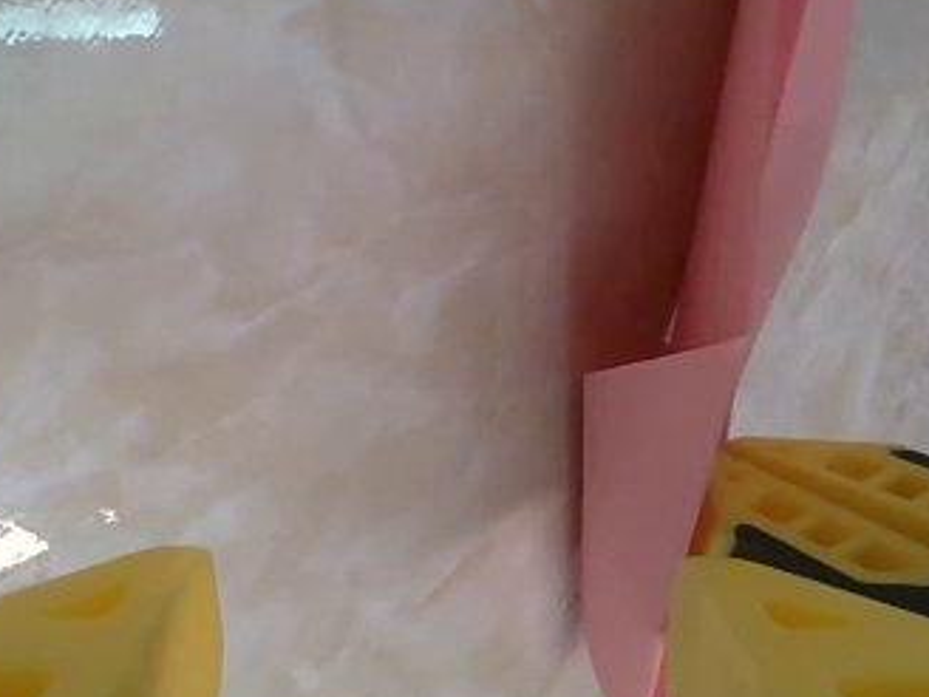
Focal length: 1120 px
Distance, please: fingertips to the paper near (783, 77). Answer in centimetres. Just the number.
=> 14.3
